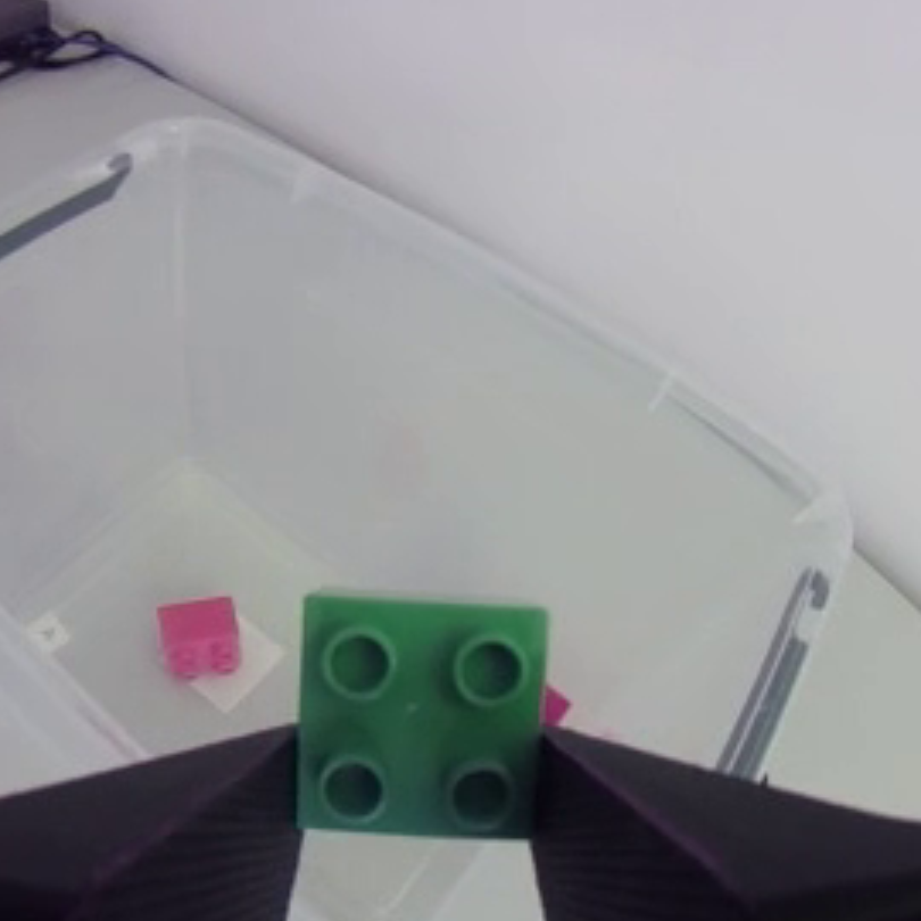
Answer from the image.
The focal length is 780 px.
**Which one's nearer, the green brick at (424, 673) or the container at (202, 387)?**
The green brick, I think.

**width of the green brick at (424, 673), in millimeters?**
Probably around 31 mm.

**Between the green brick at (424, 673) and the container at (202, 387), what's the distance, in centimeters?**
Straight line: 28.2 cm.

